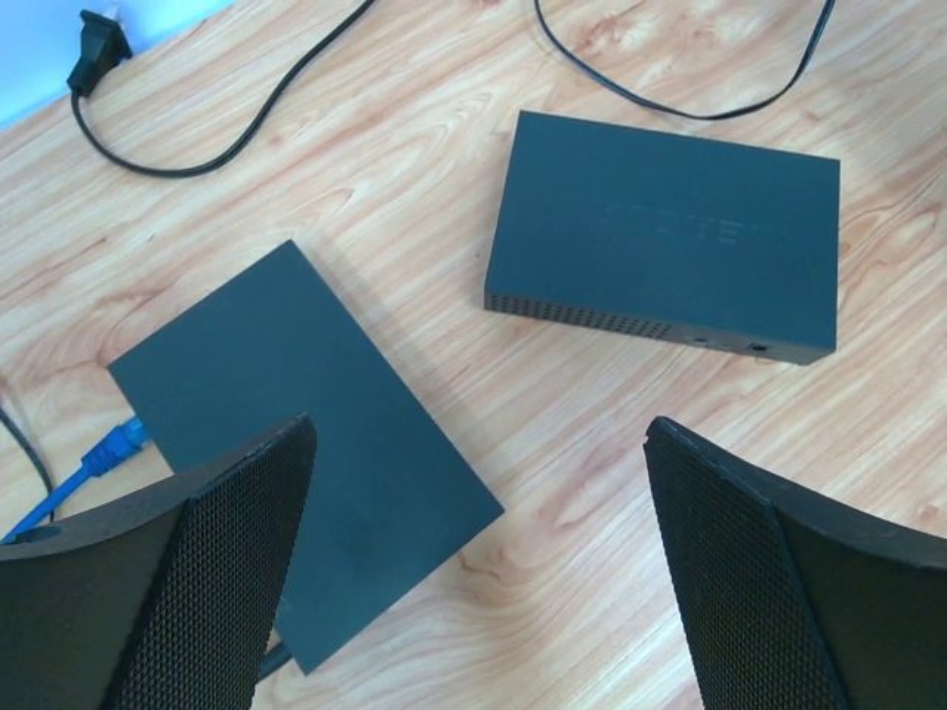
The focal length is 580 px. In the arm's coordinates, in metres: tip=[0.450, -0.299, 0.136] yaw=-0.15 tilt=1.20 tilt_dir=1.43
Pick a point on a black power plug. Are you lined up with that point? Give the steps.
Black power plug: pixel (96, 45)
Going straight down, the gripper lands at: (487, 483)
Offset right in the image ≈ -0.210 m
Offset up in the image ≈ 0.230 m
Image right, in the arm's axes = (cos(yaw), sin(yaw)) = (cos(-0.15), sin(-0.15)) = (0.989, -0.149)
Image up, in the arm's axes = (-sin(yaw), cos(yaw)) = (0.149, 0.989)
Move = offset right × image right + offset up × image up = -0.210 × (0.989, -0.149) + 0.230 × (0.149, 0.989) = (-0.173, 0.259) m
Target = tip + move = (0.450, -0.299) + (-0.173, 0.259) = (0.277, -0.040) m
Distance to move = √((-0.173)² + 0.259²) = 0.311 m
Lined up (within 0.02 m)? 0.311 ≥ 0.02, so no
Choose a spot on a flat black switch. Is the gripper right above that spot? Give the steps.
Flat black switch: pixel (348, 474)
Going straight down, the gripper lands at: (487, 483)
Offset right in the image ≈ -0.057 m
Offset up in the image ≈ 0.004 m
Image right, in the arm's axes = (cos(yaw), sin(yaw)) = (cos(-0.15), sin(-0.15)) = (0.989, -0.149)
Image up, in the arm's axes = (-sin(yaw), cos(yaw)) = (0.149, 0.989)
Move = offset right × image right + offset up × image up = -0.057 × (0.989, -0.149) + 0.004 × (0.149, 0.989) = (-0.056, 0.012) m
Target = tip + move = (0.450, -0.299) + (-0.056, 0.012) = (0.394, -0.287) m
Distance to move = √((-0.056)² + 0.012²) = 0.057 m
Lined up (within 0.02 m)? 0.057 ≥ 0.02, so no
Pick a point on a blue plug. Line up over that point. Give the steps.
Blue plug: pixel (119, 441)
Going straight down, the gripper lands at: (487, 483)
Offset right in the image ≈ -0.162 m
Offset up in the image ≈ 0.018 m
Image right, in the arm's axes = (cos(yaw), sin(yaw)) = (cos(-0.15), sin(-0.15)) = (0.989, -0.149)
Image up, in the arm's axes = (-sin(yaw), cos(yaw)) = (0.149, 0.989)
Move = offset right × image right + offset up × image up = -0.162 × (0.989, -0.149) + 0.018 × (0.149, 0.989) = (-0.158, 0.042) m
Target = tip + move = (0.450, -0.299) + (-0.158, 0.042) = (0.292, -0.257) m
Distance to move = √((-0.158)² + 0.042²) = 0.163 m
Lined up to begin with (within 0.02 m)? 0.163 ≥ 0.02, so no
